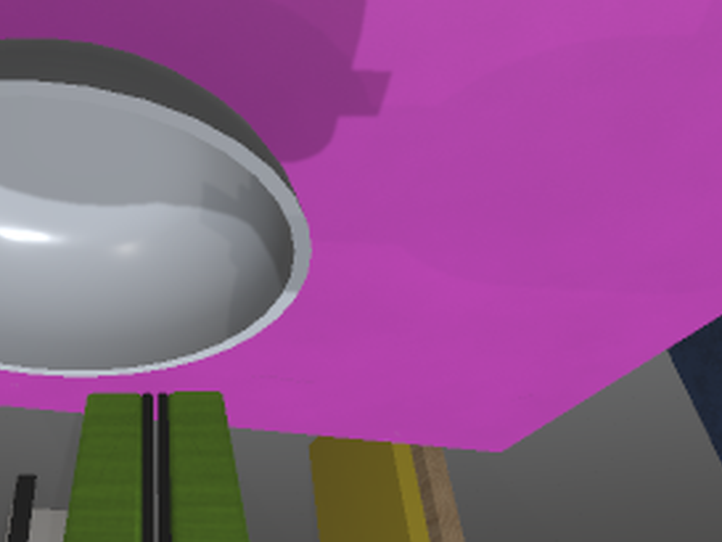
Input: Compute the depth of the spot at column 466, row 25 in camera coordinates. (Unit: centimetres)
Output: It's roughly 13.5 cm from the lens.
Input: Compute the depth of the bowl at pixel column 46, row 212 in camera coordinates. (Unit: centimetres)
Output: It's roughly 15.5 cm from the lens.
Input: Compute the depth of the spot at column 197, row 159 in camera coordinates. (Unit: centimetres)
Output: It's roughly 14.6 cm from the lens.
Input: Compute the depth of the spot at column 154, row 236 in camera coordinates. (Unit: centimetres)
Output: It's roughly 16.3 cm from the lens.
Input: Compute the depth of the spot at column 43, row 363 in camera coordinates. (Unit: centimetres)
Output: It's roughly 16.1 cm from the lens.
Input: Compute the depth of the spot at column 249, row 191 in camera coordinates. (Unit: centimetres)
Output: It's roughly 14.3 cm from the lens.
